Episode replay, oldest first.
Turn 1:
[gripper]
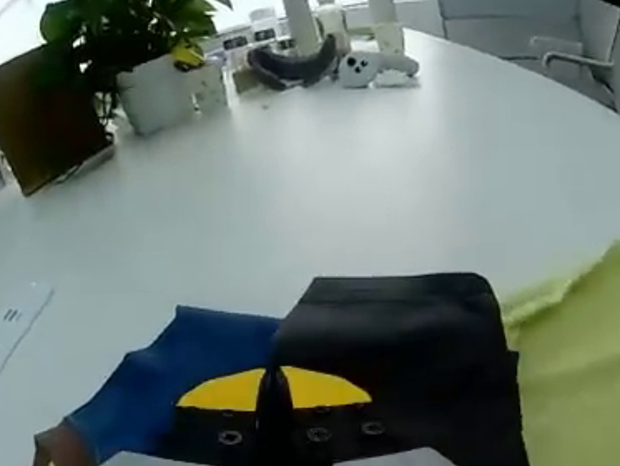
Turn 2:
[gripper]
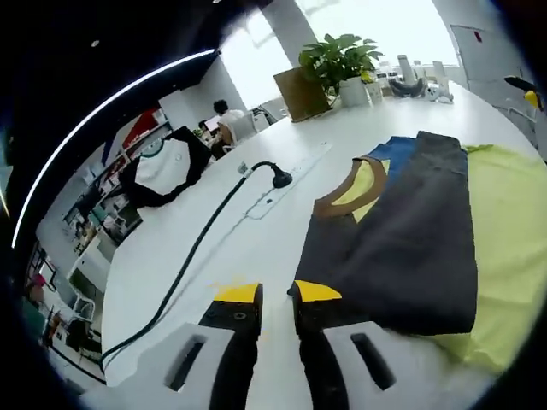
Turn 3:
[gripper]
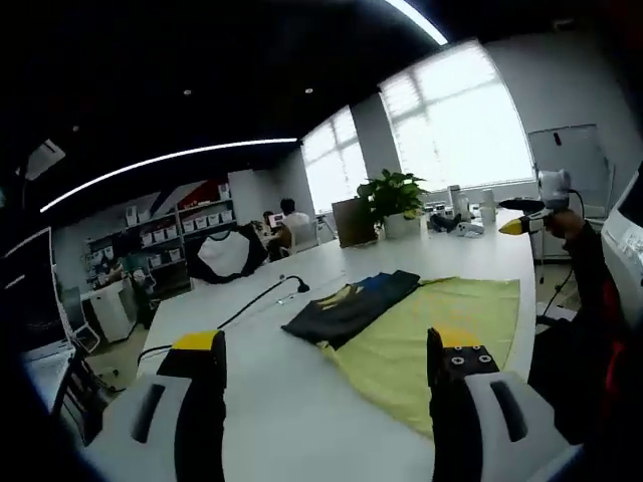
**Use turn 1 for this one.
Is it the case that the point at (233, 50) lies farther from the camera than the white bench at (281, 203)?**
Yes

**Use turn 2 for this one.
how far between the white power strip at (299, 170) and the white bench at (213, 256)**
About 0.22 meters

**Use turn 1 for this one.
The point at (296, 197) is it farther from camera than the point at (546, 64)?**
No

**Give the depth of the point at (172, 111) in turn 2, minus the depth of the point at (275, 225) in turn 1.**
3.48 meters

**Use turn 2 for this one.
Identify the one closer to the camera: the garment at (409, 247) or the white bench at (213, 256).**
The garment

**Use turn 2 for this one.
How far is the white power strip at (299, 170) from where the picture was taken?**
About 0.35 meters

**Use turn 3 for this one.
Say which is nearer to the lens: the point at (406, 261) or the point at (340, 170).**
The point at (406, 261)

